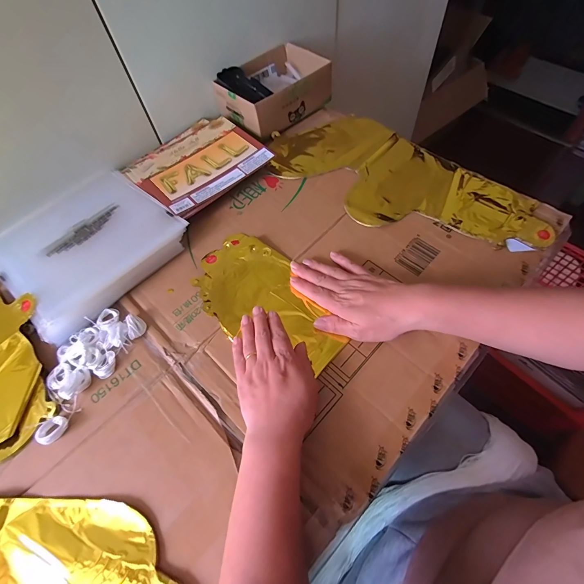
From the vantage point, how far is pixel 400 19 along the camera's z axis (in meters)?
1.41

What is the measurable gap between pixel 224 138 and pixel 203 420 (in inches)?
18.44

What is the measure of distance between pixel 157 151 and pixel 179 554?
0.58 metres

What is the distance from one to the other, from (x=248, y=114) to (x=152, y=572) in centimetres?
62.4

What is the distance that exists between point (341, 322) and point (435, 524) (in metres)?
0.25

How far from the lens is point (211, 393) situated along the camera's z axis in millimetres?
376

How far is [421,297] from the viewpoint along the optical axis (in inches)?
13.89

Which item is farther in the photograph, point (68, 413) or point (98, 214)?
point (98, 214)

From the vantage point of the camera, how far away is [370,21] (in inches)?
57.34

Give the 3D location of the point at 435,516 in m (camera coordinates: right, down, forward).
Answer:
(0.167, 0.261, 0.378)

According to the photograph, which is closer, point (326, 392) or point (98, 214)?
point (326, 392)

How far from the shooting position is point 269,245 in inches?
18.60

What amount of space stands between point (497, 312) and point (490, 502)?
214 mm

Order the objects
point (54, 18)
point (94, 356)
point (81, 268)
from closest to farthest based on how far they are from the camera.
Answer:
point (94, 356) → point (81, 268) → point (54, 18)

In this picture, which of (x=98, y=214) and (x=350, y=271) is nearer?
(x=350, y=271)

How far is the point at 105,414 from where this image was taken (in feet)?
1.22

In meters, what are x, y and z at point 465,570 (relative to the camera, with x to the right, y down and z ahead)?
(0.168, 0.270, 0.315)

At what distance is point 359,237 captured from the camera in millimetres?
468

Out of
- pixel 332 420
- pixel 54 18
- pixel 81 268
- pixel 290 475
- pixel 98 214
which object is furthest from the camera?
pixel 54 18

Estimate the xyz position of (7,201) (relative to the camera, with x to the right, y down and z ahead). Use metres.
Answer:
(-0.494, -0.157, 0.565)

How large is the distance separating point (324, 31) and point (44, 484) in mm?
911

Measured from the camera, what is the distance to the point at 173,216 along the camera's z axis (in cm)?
48.0

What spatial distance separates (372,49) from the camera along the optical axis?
5.124 ft
